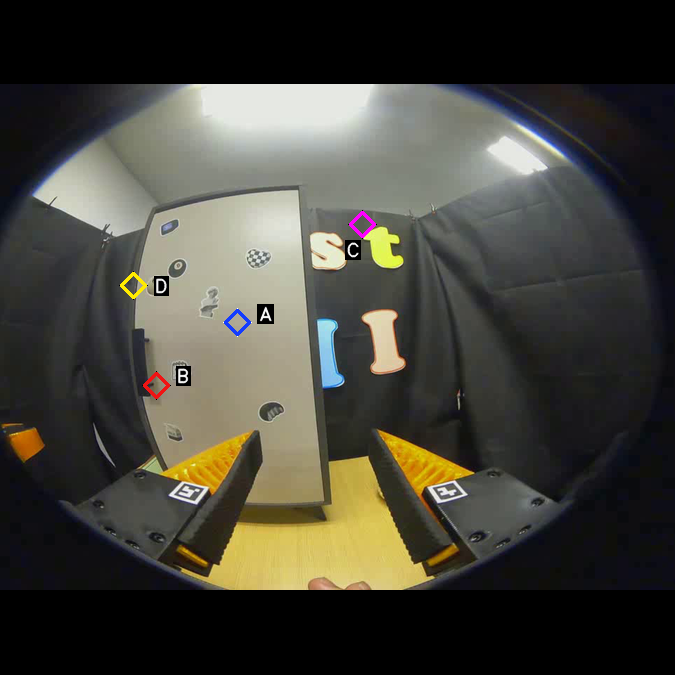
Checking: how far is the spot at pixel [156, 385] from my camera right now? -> It's 32.8 cm away.
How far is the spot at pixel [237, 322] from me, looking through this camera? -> Approximately 36.9 cm.
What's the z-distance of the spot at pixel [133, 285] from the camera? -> 32.4 cm, roughly.
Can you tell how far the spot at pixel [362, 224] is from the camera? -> The spot at pixel [362, 224] sits about 104.7 cm away.
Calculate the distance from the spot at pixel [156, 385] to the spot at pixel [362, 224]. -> Around 117.3 cm.
